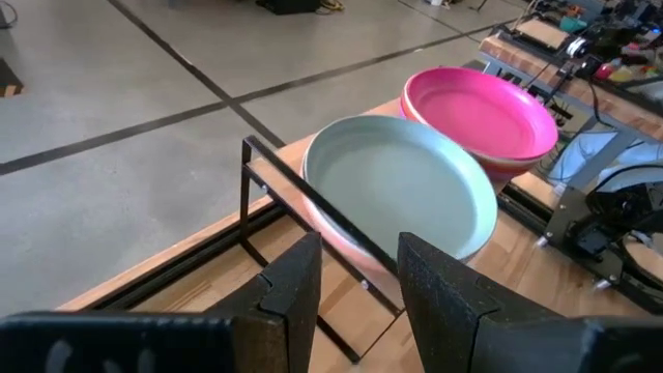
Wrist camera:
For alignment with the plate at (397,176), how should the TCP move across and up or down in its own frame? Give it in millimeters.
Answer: It's 54 millimeters to the right and 50 millimeters down in the gripper's frame.
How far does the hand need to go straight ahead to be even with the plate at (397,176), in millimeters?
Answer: 231 millimeters from the fingertips.
